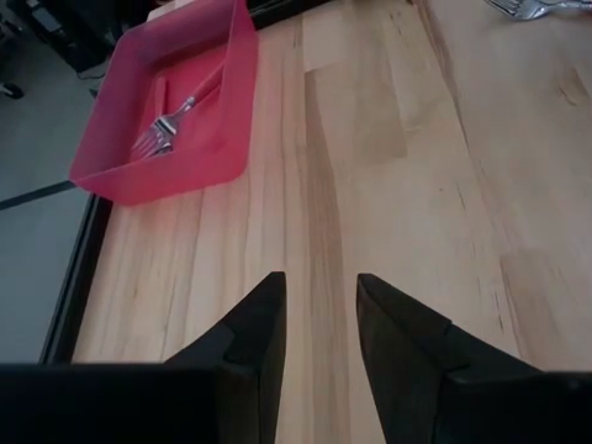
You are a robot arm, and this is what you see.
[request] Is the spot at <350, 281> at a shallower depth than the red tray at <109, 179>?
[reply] yep
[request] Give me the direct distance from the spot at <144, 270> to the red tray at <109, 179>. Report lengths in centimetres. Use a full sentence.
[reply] As the crow flies, the spot at <144, 270> to the red tray at <109, 179> is 10.0 cm.
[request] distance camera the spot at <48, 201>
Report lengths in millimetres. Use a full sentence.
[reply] The depth of the spot at <48, 201> is 2100 mm.
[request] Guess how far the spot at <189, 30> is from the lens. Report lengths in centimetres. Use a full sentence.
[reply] The z-distance from the camera to the spot at <189, 30> is 53.1 cm.
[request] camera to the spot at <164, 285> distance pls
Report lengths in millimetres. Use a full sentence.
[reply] The estimated depth of the spot at <164, 285> from the camera is 380 mm.
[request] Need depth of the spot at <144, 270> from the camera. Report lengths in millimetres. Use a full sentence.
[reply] The camera is separated from the spot at <144, 270> by 399 mm.
